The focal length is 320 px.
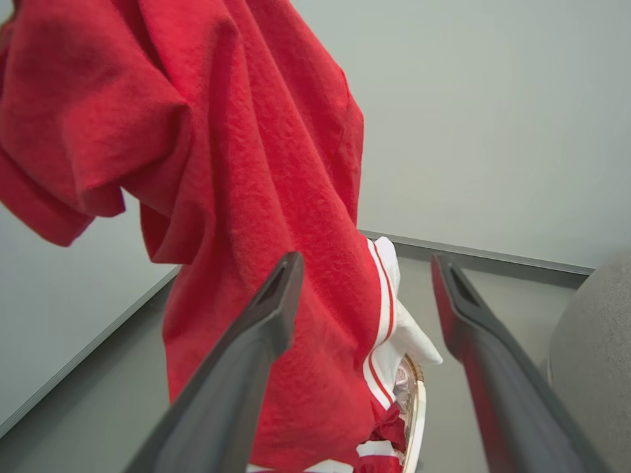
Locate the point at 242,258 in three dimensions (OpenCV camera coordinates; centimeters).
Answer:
(-2.8, 0.9, 12.9)

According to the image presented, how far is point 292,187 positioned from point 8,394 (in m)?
0.621

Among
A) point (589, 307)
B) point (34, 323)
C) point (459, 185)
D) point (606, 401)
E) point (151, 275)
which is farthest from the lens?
point (151, 275)

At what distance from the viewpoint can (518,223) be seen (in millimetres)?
602

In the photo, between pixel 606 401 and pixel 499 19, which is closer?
pixel 606 401

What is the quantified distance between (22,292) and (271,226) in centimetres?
55.1

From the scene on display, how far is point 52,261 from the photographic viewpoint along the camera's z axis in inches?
20.73

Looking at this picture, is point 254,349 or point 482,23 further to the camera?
point 482,23

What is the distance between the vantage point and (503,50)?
1.511 feet

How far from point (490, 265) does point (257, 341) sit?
79.1 cm

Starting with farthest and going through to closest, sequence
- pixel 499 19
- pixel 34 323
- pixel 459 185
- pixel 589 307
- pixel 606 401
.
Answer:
pixel 459 185 → pixel 34 323 → pixel 499 19 → pixel 589 307 → pixel 606 401

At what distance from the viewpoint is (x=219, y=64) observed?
11.6 cm

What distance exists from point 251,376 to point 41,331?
2.043 feet

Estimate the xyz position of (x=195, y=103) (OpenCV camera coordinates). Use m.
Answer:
(-0.039, -0.044, 0.111)

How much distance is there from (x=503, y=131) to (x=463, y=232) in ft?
0.748

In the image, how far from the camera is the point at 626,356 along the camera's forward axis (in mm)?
249

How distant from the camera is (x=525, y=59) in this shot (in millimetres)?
454

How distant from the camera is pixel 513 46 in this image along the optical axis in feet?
1.483

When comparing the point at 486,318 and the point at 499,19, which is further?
the point at 499,19

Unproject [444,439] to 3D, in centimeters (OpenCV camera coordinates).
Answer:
(19.2, 30.6, 45.8)

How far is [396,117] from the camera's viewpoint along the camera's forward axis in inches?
23.27

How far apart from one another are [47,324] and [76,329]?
48 millimetres

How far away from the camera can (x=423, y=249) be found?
789 millimetres
